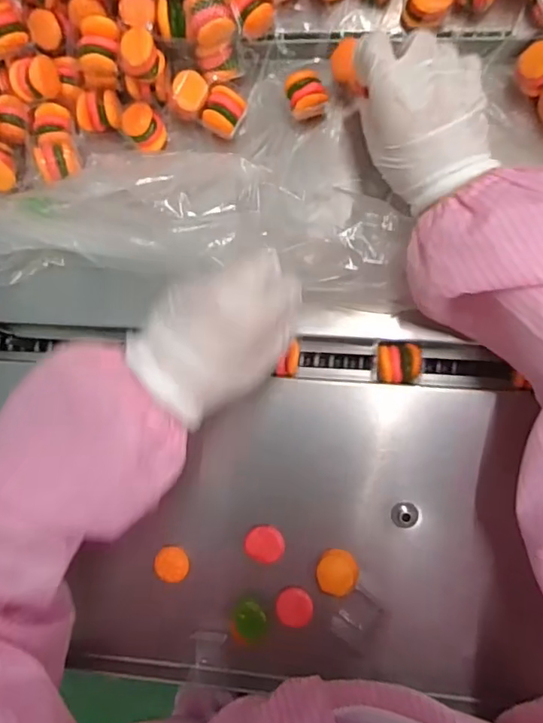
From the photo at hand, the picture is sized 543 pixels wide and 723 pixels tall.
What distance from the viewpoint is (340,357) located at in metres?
0.464

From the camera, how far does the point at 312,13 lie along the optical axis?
0.430 meters

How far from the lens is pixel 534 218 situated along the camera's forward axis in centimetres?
30.3

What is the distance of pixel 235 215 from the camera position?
0.382m

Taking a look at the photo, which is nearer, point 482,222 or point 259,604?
point 482,222

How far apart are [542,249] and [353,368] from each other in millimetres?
192

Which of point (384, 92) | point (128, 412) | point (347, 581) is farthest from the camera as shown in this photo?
point (347, 581)

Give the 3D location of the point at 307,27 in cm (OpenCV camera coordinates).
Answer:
(2.8, -25.9, 41.7)

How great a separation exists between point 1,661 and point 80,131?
38.9 cm

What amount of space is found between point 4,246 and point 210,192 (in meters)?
0.176

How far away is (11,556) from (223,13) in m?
0.382

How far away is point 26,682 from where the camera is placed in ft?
0.945

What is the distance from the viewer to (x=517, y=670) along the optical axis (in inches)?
15.67

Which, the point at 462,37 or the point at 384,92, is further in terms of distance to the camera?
the point at 462,37

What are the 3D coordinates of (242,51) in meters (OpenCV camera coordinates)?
(-0.023, -0.248, 0.432)

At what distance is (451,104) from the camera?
33.6 cm

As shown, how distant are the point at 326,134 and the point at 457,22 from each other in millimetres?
125

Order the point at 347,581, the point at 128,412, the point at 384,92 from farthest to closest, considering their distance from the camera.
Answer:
the point at 347,581, the point at 384,92, the point at 128,412

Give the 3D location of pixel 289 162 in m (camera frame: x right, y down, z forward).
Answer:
(0.014, -0.161, 0.436)

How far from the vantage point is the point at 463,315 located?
37.4 centimetres

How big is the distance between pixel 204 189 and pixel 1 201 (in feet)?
0.597

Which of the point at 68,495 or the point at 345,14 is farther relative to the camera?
the point at 345,14

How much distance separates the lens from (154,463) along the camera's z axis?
29.9cm
